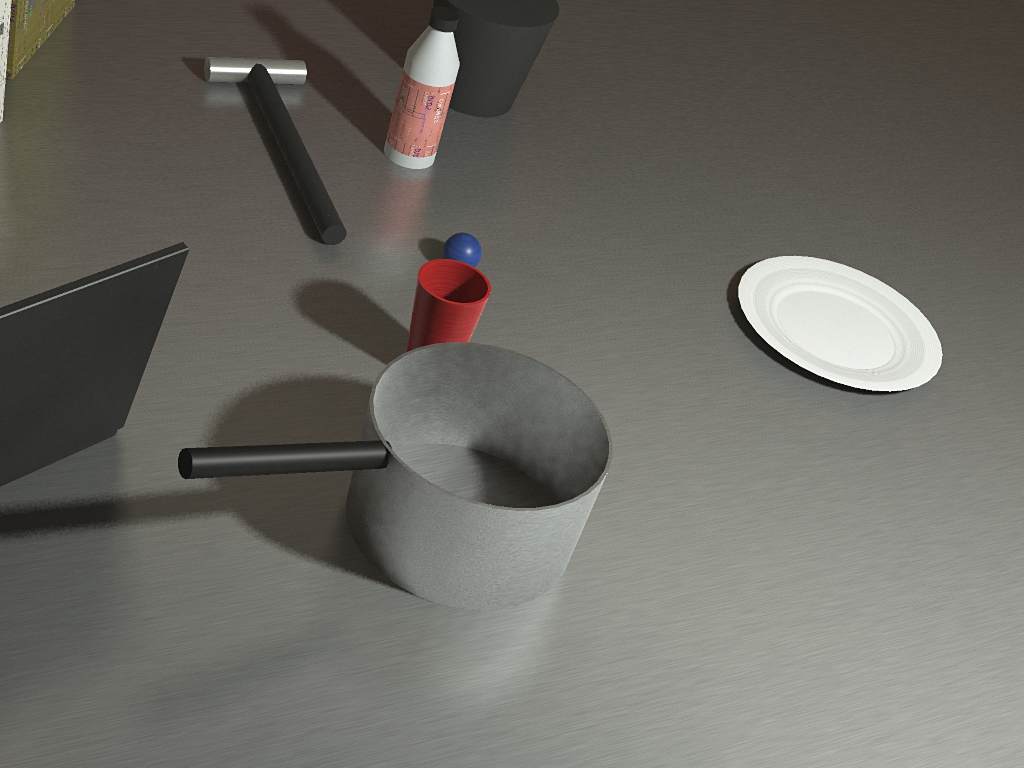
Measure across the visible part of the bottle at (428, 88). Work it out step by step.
True size ≈ 5.6 cm
Endpoints: (400, 81), (451, 94)
Size in pixels = √((451 − 400)² + (94 − 81)²) = 53 px
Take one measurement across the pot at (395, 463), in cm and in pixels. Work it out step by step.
True size ≈ 19.1 cm
Endpoints: (356, 543), (457, 342)
Size in pixels = √((457 − 356)² + (543 − 342)²) = 225 px
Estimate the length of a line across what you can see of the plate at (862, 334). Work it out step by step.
True size ≈ 22.6 cm
Endpoints: (744, 275), (937, 371)
Size in pixels = √((937 − 744)² + (371 − 275)²) = 216 px
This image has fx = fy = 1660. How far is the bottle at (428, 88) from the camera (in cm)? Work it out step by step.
Depth = focal length × true size / size in pixels = 1660 × 5.6 / 53 = 175.4 cm
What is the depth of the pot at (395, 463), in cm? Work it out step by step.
Depth = focal length × true size / size in pixels = 1660 × 19.1 / 225 = 140.9 cm
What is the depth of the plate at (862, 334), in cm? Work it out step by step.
Depth = focal length × true size / size in pixels = 1660 × 22.6 / 216 = 173.7 cm
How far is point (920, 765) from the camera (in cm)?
131.4
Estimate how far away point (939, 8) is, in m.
2.543
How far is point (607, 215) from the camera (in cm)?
183.1
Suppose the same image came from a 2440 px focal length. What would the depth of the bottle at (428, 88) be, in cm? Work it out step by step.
Depth = focal length × true size / size in pixels = 2440 × 5.6 / 53 = 257.8 cm
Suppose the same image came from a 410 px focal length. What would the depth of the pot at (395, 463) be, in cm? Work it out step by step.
Depth = focal length × true size / size in pixels = 410 × 19.1 / 225 = 34.8 cm
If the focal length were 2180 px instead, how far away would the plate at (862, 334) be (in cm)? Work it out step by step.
Depth = focal length × true size / size in pixels = 2180 × 22.6 / 216 = 228.1 cm
